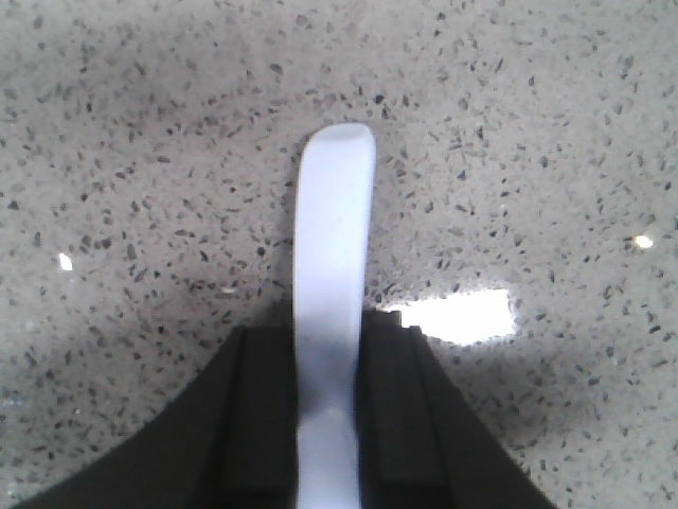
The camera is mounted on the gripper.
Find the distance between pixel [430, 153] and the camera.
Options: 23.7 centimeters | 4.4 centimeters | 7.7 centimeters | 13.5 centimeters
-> 13.5 centimeters
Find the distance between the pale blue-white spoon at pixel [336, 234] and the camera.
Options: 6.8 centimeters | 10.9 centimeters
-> 10.9 centimeters
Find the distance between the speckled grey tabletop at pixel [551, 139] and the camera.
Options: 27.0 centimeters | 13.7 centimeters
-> 13.7 centimeters
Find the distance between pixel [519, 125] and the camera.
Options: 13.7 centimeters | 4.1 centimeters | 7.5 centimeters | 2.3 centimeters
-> 13.7 centimeters
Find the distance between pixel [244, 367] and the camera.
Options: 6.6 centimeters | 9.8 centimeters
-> 9.8 centimeters
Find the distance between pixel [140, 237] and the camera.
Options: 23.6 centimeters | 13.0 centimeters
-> 13.0 centimeters
